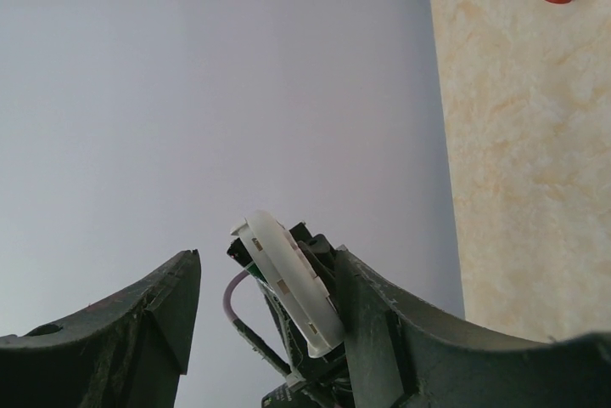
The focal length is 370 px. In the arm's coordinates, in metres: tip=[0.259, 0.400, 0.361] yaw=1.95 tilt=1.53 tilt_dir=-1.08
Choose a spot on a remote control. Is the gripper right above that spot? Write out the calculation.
Remote control: at (288, 285)
Going straight down, the gripper lands: right of the picture
Gap right in the picture ≈ 0.021 m, after correcting for the viewing angle (in raw pixels, the point is left of the landing spot)
Gap up in the picture ≈ 0.024 m
Picture right, in the arm's axes = (cos(yaw), sin(yaw)) = (cos(1.95), sin(1.95)) = (-0.370, 0.929)
Picture up, in the arm's axes = (-sin(yaw), cos(yaw)) = (-0.929, -0.370)
Move = gap right · picture right + gap up · picture up = 0.021 · (-0.370, 0.929) + 0.024 · (-0.929, -0.370) = (-0.030, 0.011) m
Goal = tip + move = (0.259, 0.400) + (-0.030, 0.011) = (0.229, 0.411) m
Distance to move = √((-0.030)² + 0.011²) = 0.032 m
Lined up (within 0.02 m)? 0.032 ≥ 0.02, so no
